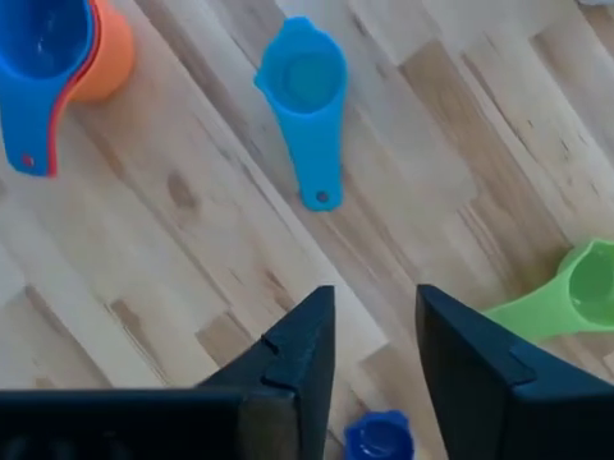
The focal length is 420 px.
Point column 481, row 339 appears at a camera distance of 72 mm.
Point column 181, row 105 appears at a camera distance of 342 mm.
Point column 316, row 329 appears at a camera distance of 78 mm.
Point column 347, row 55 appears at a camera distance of 320 mm.
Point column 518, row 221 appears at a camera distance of 315 mm.
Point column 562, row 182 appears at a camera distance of 307 mm.
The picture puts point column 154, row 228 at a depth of 355 mm.
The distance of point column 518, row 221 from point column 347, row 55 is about 188 mm.
